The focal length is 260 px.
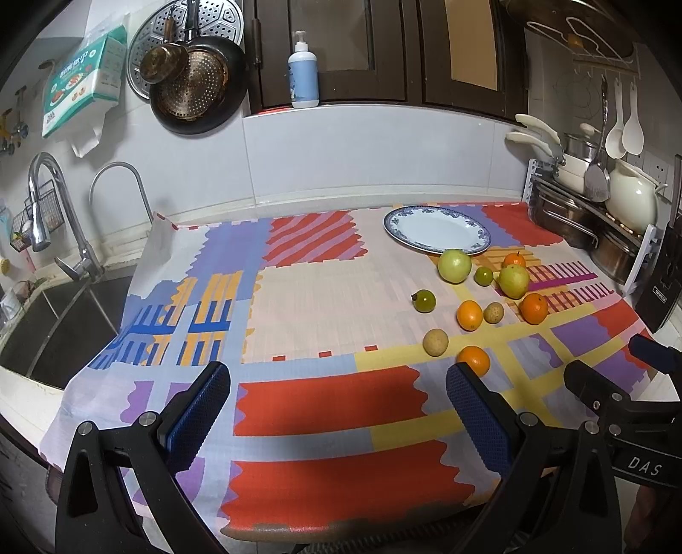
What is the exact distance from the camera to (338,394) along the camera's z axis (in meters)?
0.236

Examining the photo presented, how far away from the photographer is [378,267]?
401 millimetres

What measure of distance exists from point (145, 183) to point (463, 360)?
2.349 feet

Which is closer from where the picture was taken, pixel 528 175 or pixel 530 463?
pixel 530 463

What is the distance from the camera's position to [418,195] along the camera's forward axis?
56.9cm

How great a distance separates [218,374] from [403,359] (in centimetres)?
21.1

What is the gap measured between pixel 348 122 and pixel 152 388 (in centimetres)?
57.2

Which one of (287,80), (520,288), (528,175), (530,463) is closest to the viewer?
(530,463)

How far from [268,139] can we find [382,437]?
550mm

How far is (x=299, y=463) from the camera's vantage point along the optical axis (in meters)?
0.182

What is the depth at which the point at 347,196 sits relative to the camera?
1.831 ft

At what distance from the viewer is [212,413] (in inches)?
3.30

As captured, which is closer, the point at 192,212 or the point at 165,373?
the point at 165,373

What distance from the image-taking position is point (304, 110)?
0.441m

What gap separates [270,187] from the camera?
53.9 cm

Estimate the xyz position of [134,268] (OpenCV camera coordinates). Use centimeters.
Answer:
(-50.8, -5.3, 50.6)

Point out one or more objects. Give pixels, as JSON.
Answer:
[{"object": "sink", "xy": [56, 324]}]

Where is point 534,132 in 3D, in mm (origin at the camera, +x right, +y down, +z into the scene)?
(560, -447, 486)
